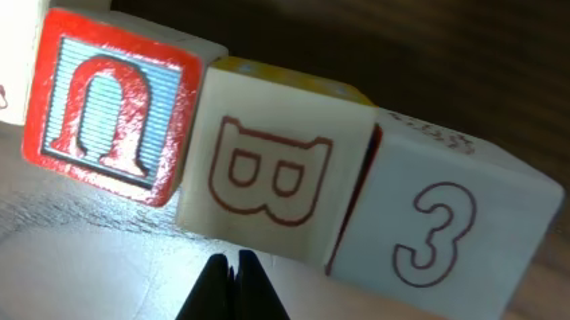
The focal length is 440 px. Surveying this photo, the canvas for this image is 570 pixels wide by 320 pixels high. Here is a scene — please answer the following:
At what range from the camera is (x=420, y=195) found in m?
0.08

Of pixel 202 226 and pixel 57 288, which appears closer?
pixel 202 226

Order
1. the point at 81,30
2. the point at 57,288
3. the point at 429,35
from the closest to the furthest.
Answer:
the point at 81,30, the point at 429,35, the point at 57,288

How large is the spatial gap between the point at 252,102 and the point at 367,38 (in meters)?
0.04

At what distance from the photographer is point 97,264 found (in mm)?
116

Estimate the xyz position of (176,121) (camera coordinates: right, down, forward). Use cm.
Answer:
(-1.9, -0.7, 7.4)

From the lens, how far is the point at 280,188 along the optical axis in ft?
0.25

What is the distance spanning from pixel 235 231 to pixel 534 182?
1.95 inches

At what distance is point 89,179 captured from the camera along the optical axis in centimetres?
7.8

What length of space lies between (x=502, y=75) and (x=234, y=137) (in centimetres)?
6.3

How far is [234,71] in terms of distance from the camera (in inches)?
2.89

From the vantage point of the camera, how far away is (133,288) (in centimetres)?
11.8

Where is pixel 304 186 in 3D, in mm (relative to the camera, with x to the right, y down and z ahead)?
(3, 4, 76)

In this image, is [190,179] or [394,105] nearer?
[190,179]

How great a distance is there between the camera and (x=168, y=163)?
2.99 inches

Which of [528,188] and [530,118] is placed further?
[530,118]

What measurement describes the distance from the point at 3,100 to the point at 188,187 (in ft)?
0.13

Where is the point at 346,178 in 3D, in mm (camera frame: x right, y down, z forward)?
(10, 3, 76)

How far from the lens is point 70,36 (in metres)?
0.07

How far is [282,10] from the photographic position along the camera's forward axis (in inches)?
3.78

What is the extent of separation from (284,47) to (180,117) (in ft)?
0.12

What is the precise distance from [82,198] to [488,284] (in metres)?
0.09

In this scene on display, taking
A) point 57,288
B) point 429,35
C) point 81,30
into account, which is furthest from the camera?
point 57,288
